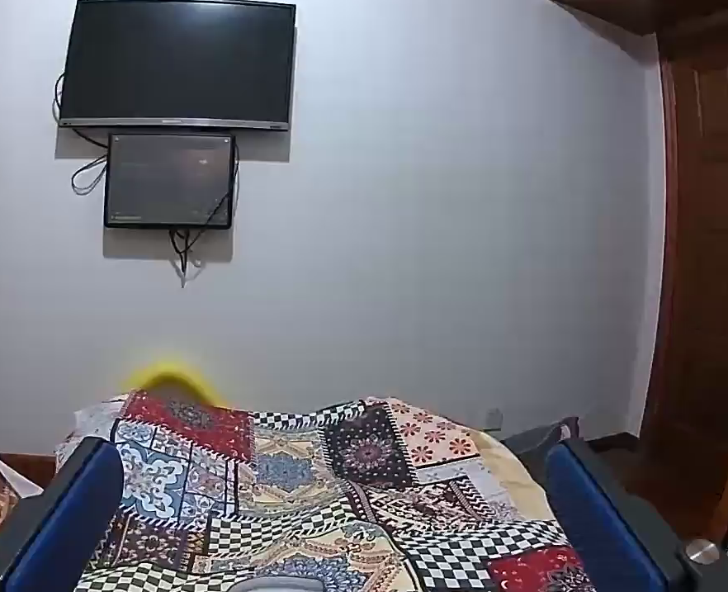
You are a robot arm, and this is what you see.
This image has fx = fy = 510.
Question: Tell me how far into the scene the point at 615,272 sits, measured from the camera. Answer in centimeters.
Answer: ~206.2 cm

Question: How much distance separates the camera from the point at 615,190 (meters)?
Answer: ~2.011 m

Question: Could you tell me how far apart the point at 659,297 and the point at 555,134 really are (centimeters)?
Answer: ~90.7 cm

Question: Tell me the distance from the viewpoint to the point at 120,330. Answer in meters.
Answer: ~1.469 m

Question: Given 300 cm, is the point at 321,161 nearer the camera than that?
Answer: yes

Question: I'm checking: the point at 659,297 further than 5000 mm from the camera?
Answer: no

